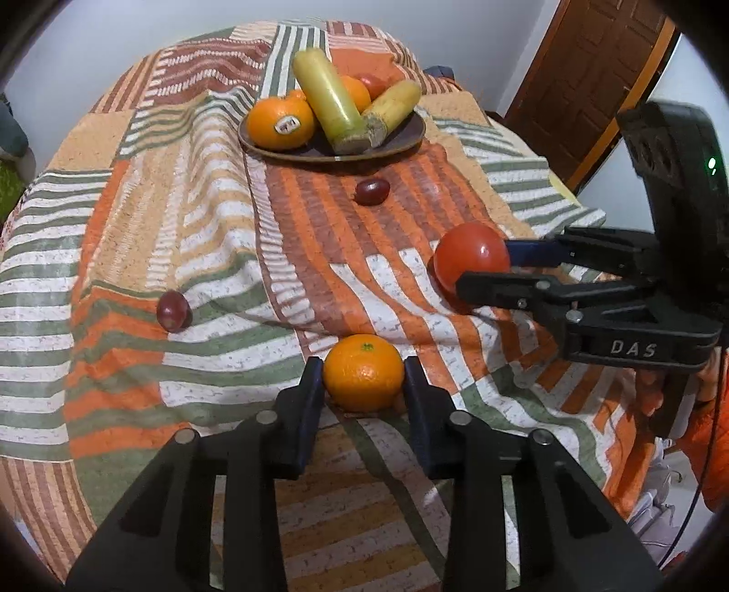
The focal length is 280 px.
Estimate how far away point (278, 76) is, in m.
0.301
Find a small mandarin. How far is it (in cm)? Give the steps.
Location: (363, 371)
Opposite edges: (323, 373), (404, 373)
Span in pixels = 404 - 323 = 81 px
Real span ≈ 3.1 cm
Distance from the camera = focal length * real span / span in pixels = 280 * 3.1 / 81 = 10.7 cm
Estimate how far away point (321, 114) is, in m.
0.189
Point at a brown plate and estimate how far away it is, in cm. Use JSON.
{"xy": [401, 141], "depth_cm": 22.9}
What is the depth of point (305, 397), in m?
0.086
